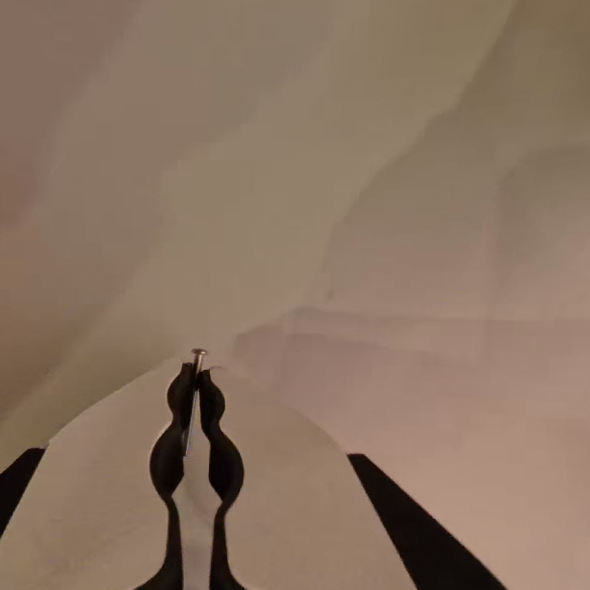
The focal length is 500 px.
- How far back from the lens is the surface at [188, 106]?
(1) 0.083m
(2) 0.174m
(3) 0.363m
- 2
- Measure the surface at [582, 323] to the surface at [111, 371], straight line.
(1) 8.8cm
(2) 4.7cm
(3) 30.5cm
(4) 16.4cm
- 4
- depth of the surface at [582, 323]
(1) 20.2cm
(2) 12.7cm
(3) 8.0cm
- 1
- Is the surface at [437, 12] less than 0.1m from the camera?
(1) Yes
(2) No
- 2
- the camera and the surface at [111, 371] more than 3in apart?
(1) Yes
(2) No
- 1
